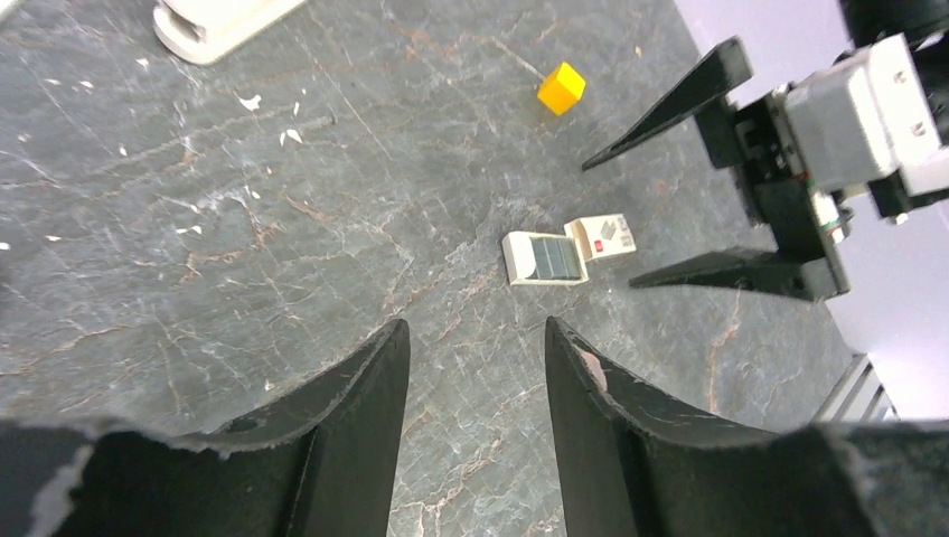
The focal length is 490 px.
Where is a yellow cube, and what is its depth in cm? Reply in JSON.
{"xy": [562, 88], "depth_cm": 37.3}
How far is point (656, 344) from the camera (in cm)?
36.8
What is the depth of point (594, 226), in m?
0.343
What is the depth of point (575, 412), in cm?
10.1
